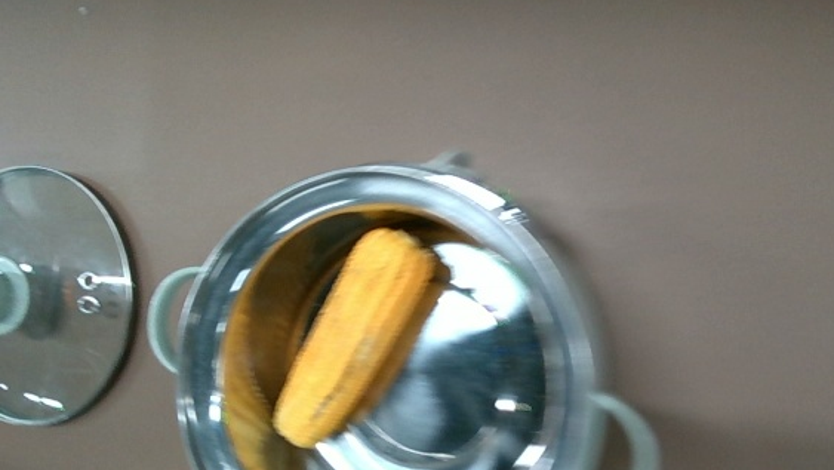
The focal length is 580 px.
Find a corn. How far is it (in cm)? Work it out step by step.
Pixel: (357, 335)
Edge pixels: (304, 448), (412, 237)
Span in the image = sqrt((412 - 304)**2 + (448 - 237)**2) = 237 px
Real span ~ 14.8 cm
Distance = focal length * real span / span in the image = 580 * 14.8 / 237 = 36.2 cm
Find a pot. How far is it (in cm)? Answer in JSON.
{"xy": [388, 386], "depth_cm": 38.9}
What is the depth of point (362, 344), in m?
0.349
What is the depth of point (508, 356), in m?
0.366
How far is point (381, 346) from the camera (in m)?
0.354
